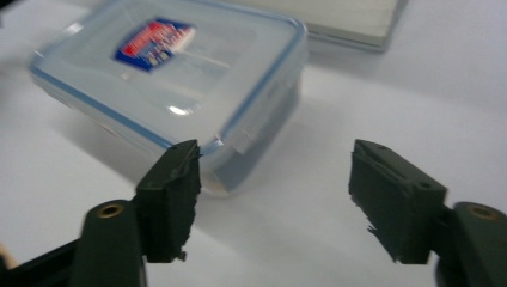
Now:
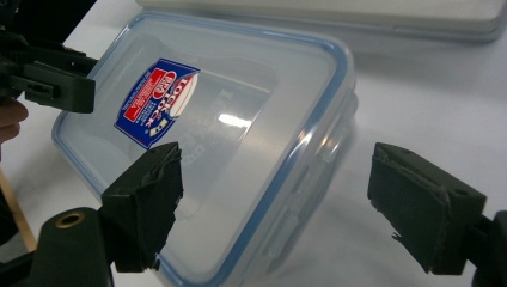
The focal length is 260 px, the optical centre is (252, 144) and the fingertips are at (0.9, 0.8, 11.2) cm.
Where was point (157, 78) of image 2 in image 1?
[155, 27]
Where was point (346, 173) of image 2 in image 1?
[294, 125]
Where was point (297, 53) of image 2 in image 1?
[270, 24]
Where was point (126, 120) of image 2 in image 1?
[124, 54]
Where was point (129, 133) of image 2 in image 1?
[128, 62]
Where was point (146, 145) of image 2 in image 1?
[147, 71]
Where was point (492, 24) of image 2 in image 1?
[381, 40]
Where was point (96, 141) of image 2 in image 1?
[88, 70]
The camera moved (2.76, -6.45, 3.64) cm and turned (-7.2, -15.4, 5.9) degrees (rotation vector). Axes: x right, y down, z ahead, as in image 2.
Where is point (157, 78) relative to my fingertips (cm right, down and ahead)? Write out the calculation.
Match in image 1: (155, 27)
Lens distortion: small
Corrected for the turn = (155, 27) rotated by (7.2, 15.4, -5.9) degrees = (213, 2)
Shift in y = 2 - 78 = -76 px
Pixels from centre = 2 - 144 = -142 px
Depth = (focal length * move down - pixels from centre * move ahead) / shift = (260 * (-6.45) - (-142) * 3.64) / (-76) = (-1677 - (-516.88)) / (-76) = -1160.12 / (-76) = 15.3 cm
Right of the camera = (x - centre x) * depth / focal length = (157 - 252) * 15.3 / 260 = -5.6 cm
Down from the camera = (y - centre y) * depth / focal length = (78 - 144) * 15.3 / 260 = -3.9 cm
Offset = (right, down, depth) - fingertips = (-5.6, -3.9, 15.3) - (0.9, 0.8, 11.2) = (-6.5, -4.7, 4.1) cm
Between the fingers? no
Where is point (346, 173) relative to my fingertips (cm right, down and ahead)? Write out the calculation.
Match in image 1: (294, 125)
Lens distortion: small
Corrected for the turn = (294, 125) rotated by (7.2, 15.4, -5.9) degrees = (368, 80)
Shift in y = 80 - 173 = -93 px
Pixels from centre = 80 - 144 = -64 px
Depth = (focal length * move down - pixels from centre * move ahead) / shift = (260 * (-6.45) - (-64) * 3.64) / (-93) = (-1677 - (-232.96)) / (-93) = -1444.04 / (-93) = 15.5 cm
Right of the camera = (x - centre x) * depth / focal length = (346 - 252) * 15.5 / 260 = 5.6 cm
Down from the camera = (y - centre y) * depth / focal length = (173 - 144) * 15.5 / 260 = 1.7 cm
Offset = (right, down, depth) - fingertips = (5.6, 1.7, 15.5) - (0.9, 0.8, 11.2) = (4.7, 0.9, 4.3) cm
Between the fingers? no
